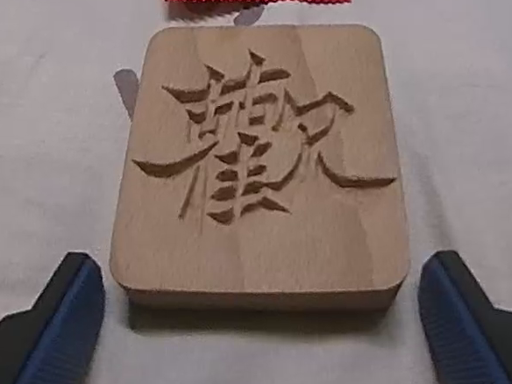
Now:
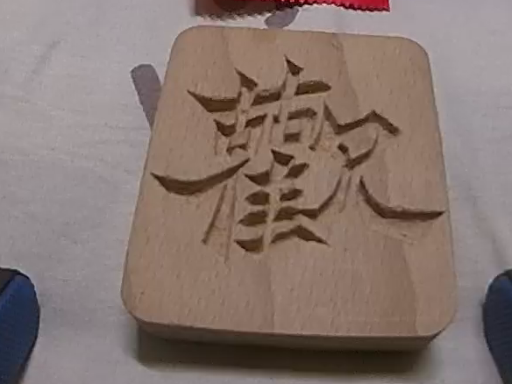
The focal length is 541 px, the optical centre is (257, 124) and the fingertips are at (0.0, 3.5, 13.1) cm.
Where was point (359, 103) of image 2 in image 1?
[315, 86]
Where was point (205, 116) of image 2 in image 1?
[178, 107]
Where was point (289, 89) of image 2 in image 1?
[253, 78]
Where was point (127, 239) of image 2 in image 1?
[113, 219]
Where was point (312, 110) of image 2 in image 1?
[274, 95]
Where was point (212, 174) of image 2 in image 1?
[185, 157]
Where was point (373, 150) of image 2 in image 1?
[329, 127]
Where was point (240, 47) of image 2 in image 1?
[208, 44]
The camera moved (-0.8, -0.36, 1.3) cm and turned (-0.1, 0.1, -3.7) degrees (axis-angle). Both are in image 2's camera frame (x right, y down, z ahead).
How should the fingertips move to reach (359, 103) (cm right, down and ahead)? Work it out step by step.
Same point in image 1: (315, 86)
Lens distortion: small
With the camera's turn undone = (315, 86) rotated by (0.1, -0.1, 3.7) degrees = (316, 89)
Parallax in x = 316 - 359 = -43 px
Pixels from centre = 316 - 257 = 59 px
Depth = (focal length * move right - pixels from centre * move ahead) / parallax = (541 * (-0.8) - 59 * 1.3) / (-43) = (-432.8 - 76.7) / (-43) = -509.5 / (-43) = 11.8 cm
Right of the camera = (x - centre x) * depth / focal length = (359 - 257) * 11.8 / 541 = 2.2 cm
Down from the camera = (y - centre y) * depth / focal length = (103 - 124) * 11.8 / 541 = -0.5 cm
Offset = (right, down, depth) - fingertips = (2.2, -0.5, 11.8) - (0.0, 3.5, 13.1) = (2.2, -4.0, -1.3) cm
Between the fingers? no
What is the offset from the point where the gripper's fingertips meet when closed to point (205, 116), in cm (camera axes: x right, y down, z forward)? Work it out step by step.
Same point in image 1: (178, 107)
Lens distortion: small
With the camera's turn undone = (178, 107) rotated by (0.1, -0.1, 3.7) degrees = (178, 101)
Parallax in x = 178 - 205 = -27 px
Pixels from centre = 178 - 257 = -79 px
Depth = (focal length * move right - pixels from centre * move ahead) / parallax = (541 * (-0.8) - (-79) * 1.3) / (-27) = (-432.8 - (-102.7)) / (-27) = -330.1 / (-27) = 12.2 cm
Right of the camera = (x - centre x) * depth / focal length = (205 - 257) * 12.2 / 541 = -1.2 cm
Down from the camera = (y - centre y) * depth / focal length = (116 - 124) * 12.2 / 541 = -0.2 cm
Offset = (right, down, depth) - fingertips = (-1.2, -0.2, 12.2) - (0.0, 3.5, 13.1) = (-1.2, -3.7, -0.9) cm
Between the fingers? no
